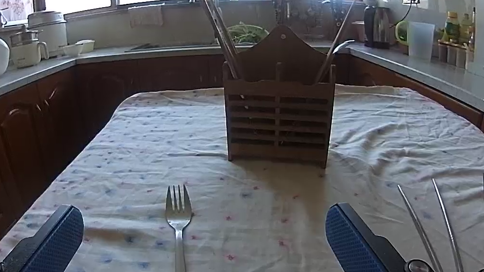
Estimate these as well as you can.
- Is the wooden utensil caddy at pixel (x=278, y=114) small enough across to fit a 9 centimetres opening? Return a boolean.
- false
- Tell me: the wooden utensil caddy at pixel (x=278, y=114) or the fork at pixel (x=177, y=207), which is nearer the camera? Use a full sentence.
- Between the wooden utensil caddy at pixel (x=278, y=114) and the fork at pixel (x=177, y=207), the one closer to the camera is the fork.
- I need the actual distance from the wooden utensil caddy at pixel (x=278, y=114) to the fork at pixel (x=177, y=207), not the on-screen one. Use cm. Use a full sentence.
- The real-world distance between the wooden utensil caddy at pixel (x=278, y=114) and the fork at pixel (x=177, y=207) is approximately 17.7 centimetres.
